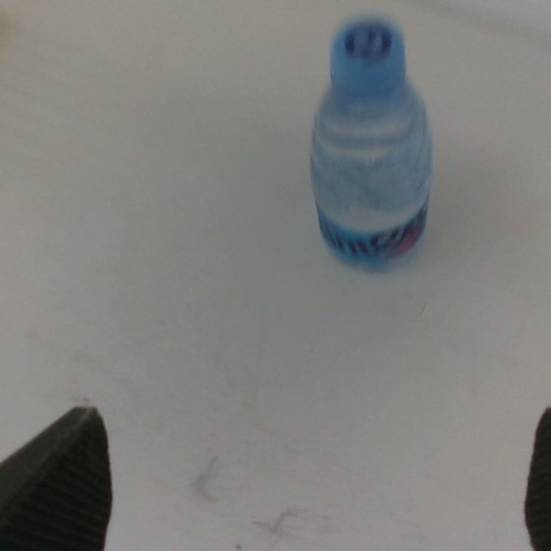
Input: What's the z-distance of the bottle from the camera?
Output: 332 mm
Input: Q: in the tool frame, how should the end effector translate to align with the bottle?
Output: 37 mm to the right and 20 mm up
